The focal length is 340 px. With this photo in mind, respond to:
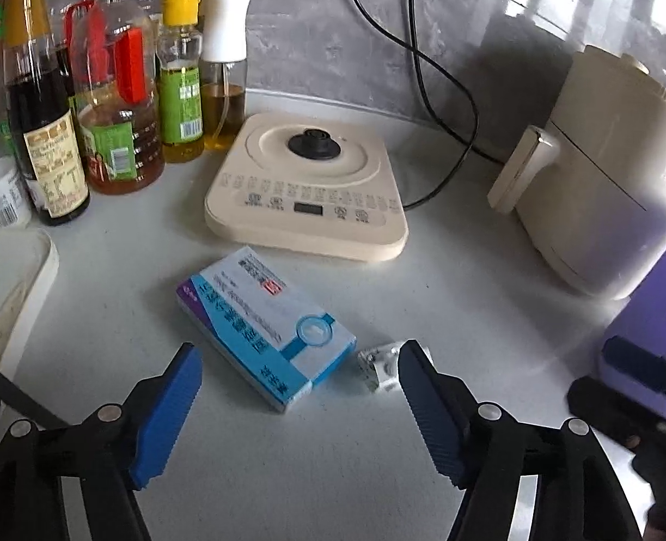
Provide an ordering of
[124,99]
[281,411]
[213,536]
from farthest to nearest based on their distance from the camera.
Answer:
1. [124,99]
2. [281,411]
3. [213,536]

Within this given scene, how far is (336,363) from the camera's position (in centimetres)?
20.0

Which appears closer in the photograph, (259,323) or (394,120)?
(259,323)

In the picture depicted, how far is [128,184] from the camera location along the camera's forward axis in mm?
270

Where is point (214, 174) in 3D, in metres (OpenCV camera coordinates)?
(-0.122, -0.101, 0.324)

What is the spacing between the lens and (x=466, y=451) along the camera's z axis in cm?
6.9

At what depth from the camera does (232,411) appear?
17.7 cm

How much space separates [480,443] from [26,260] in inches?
11.81

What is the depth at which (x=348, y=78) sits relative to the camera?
371 mm

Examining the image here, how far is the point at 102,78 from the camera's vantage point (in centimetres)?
19.6

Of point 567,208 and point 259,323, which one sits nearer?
point 259,323

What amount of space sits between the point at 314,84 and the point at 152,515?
0.451 meters

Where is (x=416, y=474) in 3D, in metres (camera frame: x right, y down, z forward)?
(0.054, 0.123, 0.173)

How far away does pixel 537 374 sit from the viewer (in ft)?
0.783

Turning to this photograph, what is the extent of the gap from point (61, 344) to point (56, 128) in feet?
0.552

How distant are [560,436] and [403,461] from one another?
13.0cm

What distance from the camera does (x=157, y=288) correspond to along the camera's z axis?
0.219m

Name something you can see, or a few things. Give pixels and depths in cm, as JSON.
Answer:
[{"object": "blue-and-white cardboard medicine box", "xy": [263, 324], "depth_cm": 19.6}, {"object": "pale grey tabletop", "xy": [298, 482], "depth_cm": 15.8}]
